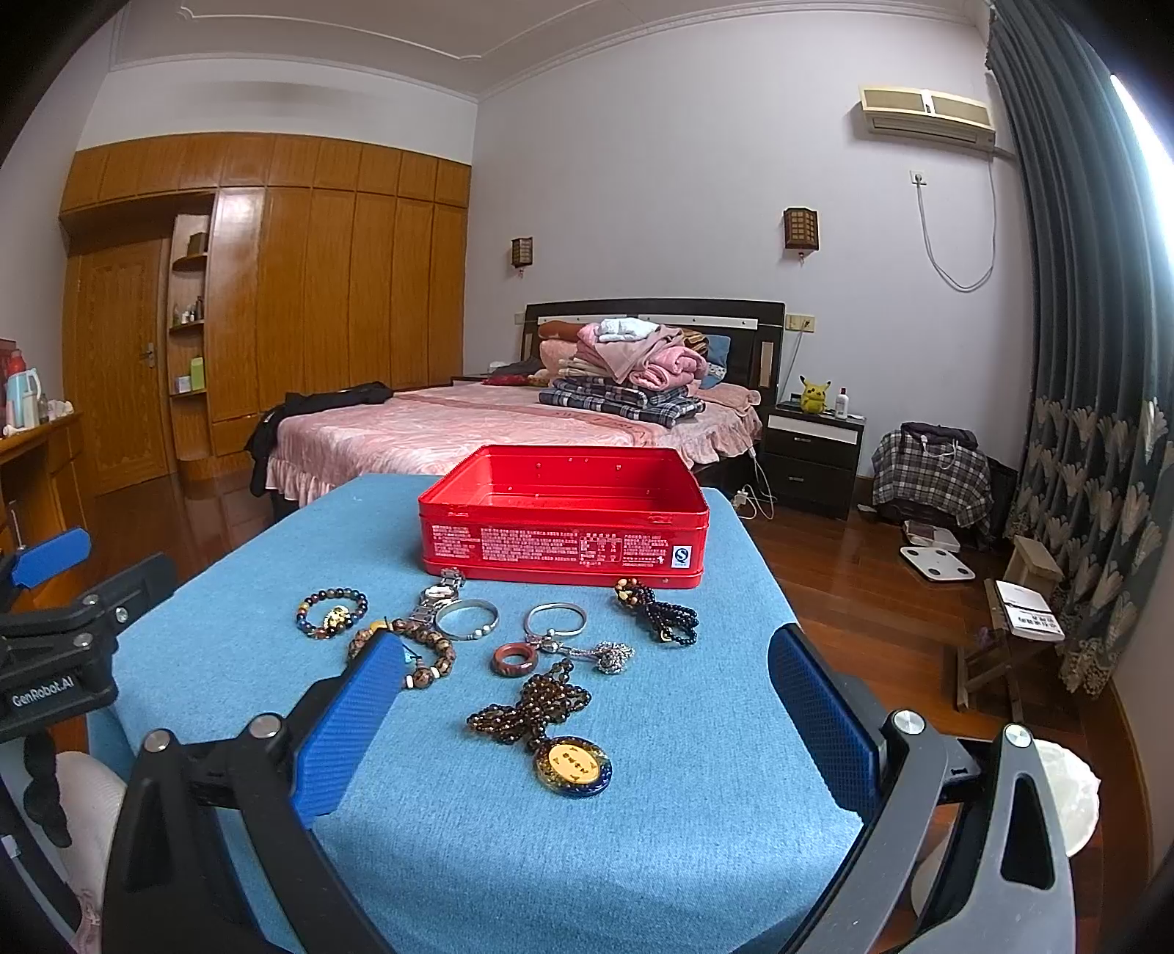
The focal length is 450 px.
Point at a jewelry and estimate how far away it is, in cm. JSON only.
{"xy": [674, 624], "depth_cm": 30.4}
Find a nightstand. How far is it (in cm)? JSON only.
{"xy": [808, 455], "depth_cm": 192.1}
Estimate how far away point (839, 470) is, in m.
1.850
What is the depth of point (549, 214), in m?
2.908
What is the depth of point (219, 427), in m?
2.268
